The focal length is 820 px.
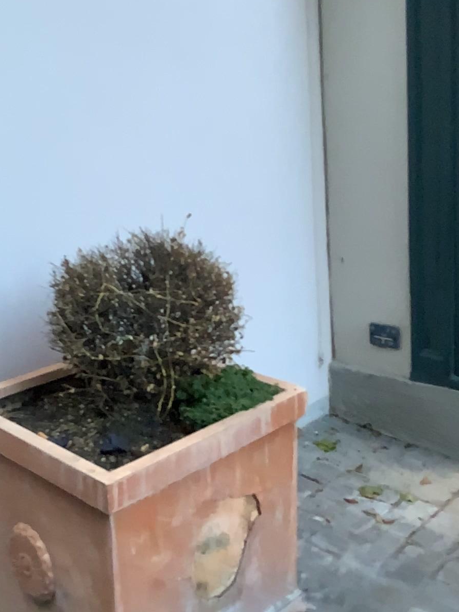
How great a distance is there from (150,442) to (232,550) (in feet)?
0.95

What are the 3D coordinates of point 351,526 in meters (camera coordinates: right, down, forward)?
(0.33, 0.60, 2.24)

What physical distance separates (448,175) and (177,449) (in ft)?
4.52

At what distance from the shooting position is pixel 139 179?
7.20ft

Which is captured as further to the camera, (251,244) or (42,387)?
(251,244)

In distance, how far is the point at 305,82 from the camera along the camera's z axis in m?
2.66

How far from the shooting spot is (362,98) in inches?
103

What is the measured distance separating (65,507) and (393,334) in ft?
4.97

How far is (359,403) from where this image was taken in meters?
2.87

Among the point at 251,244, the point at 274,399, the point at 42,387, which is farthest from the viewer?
the point at 251,244

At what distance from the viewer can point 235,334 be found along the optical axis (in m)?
2.38

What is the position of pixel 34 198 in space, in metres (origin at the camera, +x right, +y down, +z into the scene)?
(-0.47, -0.26, 1.97)

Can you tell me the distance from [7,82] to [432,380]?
1.59 metres

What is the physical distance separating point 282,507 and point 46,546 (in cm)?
51

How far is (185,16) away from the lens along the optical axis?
88.5 inches

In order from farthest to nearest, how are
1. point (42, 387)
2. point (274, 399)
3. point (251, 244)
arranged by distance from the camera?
point (251, 244)
point (42, 387)
point (274, 399)

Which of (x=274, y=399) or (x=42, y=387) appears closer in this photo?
(x=274, y=399)

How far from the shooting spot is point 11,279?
1.95 m

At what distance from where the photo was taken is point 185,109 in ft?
7.51

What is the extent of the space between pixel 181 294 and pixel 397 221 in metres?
1.20

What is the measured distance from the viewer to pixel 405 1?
7.92ft

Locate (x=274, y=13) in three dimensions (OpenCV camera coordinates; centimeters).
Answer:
(14, -90, 250)
